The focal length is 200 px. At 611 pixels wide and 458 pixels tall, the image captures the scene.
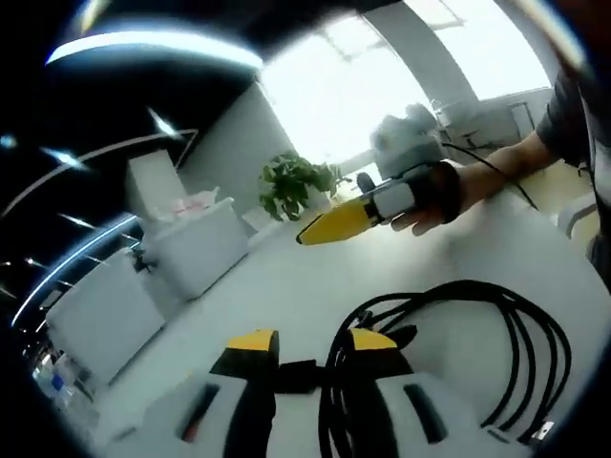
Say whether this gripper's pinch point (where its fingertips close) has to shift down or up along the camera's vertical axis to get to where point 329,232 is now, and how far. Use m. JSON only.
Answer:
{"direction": "up", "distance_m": 0.051}

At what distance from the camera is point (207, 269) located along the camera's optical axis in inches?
24.66

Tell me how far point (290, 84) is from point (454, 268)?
2831 mm

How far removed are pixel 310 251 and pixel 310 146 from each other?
7.535 feet

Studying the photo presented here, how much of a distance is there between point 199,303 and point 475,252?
26.41 inches

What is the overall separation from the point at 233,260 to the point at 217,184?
2.90 m

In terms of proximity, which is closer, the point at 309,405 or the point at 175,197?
the point at 309,405

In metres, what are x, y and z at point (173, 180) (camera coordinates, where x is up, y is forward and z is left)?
(0.783, 2.426, 2.102)

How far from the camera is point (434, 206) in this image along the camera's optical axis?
0.595ft

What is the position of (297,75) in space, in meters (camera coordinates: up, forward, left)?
(2.050, 2.039, 0.205)

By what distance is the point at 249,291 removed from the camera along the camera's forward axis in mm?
416

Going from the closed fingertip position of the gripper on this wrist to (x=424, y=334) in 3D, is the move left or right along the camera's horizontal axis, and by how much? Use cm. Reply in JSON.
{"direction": "right", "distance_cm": 8.9}

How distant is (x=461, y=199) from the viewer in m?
0.18

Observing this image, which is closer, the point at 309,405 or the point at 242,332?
the point at 309,405

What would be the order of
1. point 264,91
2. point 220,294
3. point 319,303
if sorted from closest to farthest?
point 319,303 < point 220,294 < point 264,91

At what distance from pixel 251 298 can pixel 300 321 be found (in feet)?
0.59

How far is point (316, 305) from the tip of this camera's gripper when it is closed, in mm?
128

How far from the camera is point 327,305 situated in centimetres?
23.3

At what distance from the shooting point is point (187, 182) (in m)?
3.41

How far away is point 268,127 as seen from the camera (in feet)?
8.05

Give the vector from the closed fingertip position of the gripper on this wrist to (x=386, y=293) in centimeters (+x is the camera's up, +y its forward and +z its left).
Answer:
(-1.4, 7.4, -8.0)

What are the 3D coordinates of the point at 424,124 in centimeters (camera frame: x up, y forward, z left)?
(12.0, 17.5, -12.3)

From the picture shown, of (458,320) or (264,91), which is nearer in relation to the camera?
(458,320)

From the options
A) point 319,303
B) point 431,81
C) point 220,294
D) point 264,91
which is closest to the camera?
point 319,303

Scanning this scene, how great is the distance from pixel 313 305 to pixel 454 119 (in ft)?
8.02

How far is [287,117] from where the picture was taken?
2.36 metres

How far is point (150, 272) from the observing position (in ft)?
1.87
